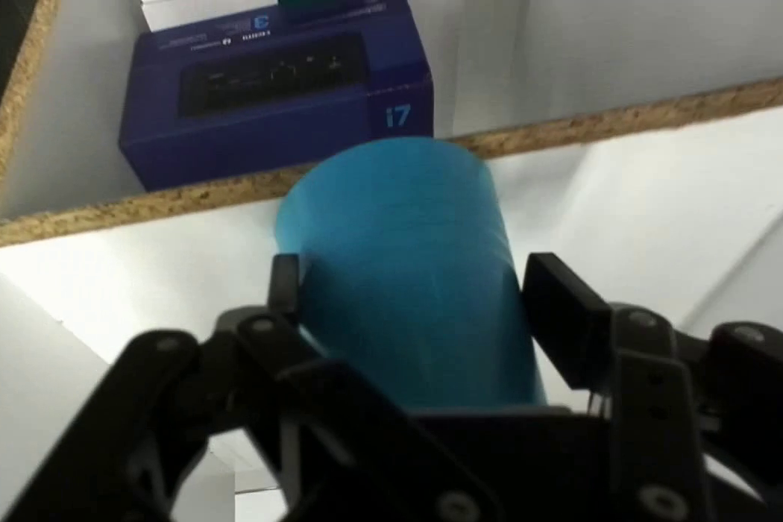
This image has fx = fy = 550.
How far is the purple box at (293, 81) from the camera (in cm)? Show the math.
Actual size ≈ 17.9 cm
Endpoints: (122, 112), (425, 58)
Apparent size = √((425 - 122)² + (112 - 58)²) = 308 px
Depth = focal length × actual size / apparent size = 550 × 17.9 / 308 = 32.0 cm
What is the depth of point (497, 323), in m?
0.139
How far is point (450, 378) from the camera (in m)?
0.128
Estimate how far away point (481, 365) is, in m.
0.131
